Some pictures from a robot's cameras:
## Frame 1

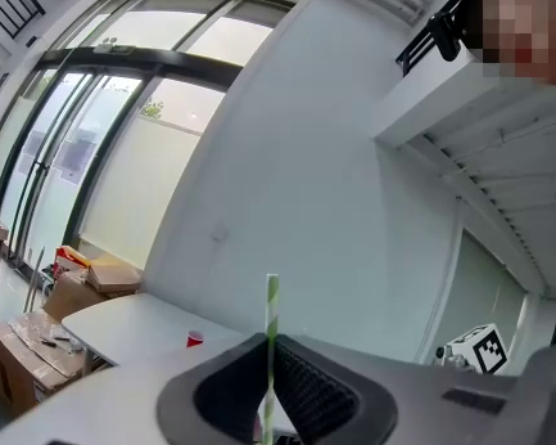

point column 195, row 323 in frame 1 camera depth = 87.2 centimeters
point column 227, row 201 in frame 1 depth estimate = 118.4 centimeters
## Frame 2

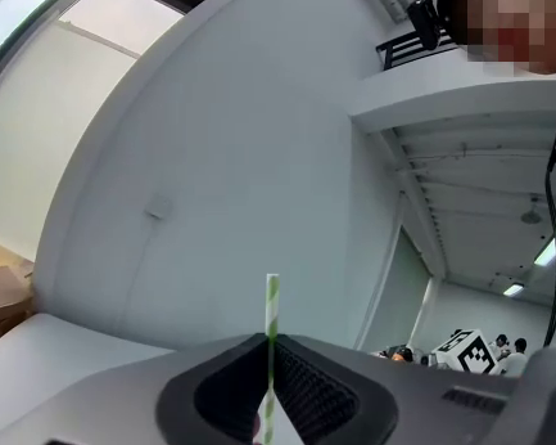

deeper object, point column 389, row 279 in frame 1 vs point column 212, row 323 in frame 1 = point column 389, row 279 in frame 1
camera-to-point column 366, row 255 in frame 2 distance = 158.1 centimeters
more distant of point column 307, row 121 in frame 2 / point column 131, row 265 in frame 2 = point column 307, row 121 in frame 2
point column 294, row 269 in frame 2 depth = 107.3 centimeters
